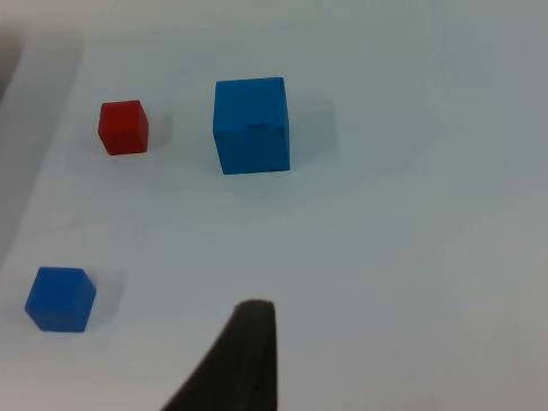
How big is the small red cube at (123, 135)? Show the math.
Real size: about 4.1 cm
Edge pixels: (123, 101), (123, 155)
Size in the image = 155 - 101 = 54 px
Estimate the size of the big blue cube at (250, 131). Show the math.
Real size: about 6.7 cm
Edge pixels: (248, 79), (253, 172)
Size in the image = sqrt((253 - 248)^2 + (172 - 79)^2) = 93 px
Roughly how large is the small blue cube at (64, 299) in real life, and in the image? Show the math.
Real size: about 4.0 cm
Edge pixels: (27, 298), (94, 301)
Size in the image = sqrt((94 - 27)^2 + (301 - 298)^2) = 67 px
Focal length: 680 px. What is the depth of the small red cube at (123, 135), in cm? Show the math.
Depth = focal length * real size / size in the image = 680 * 4.1 / 54 = 51.6 cm
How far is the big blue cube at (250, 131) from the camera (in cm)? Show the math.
Depth = focal length * real size / size in the image = 680 * 6.7 / 93 = 49.0 cm
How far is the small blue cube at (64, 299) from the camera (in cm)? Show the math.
Depth = focal length * real size / size in the image = 680 * 4.0 / 67 = 40.6 cm
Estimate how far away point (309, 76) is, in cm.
56.5
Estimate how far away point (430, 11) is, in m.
0.61
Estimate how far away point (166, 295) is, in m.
0.44
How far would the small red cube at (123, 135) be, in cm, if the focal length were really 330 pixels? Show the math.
Depth = focal length * real size / size in the image = 330 * 4.1 / 54 = 25.1 cm
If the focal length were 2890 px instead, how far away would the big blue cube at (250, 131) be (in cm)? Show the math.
Depth = focal length * real size / size in the image = 2890 * 6.7 / 93 = 208.2 cm
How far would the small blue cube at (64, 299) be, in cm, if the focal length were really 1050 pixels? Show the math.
Depth = focal length * real size / size in the image = 1050 * 4.0 / 67 = 62.7 cm
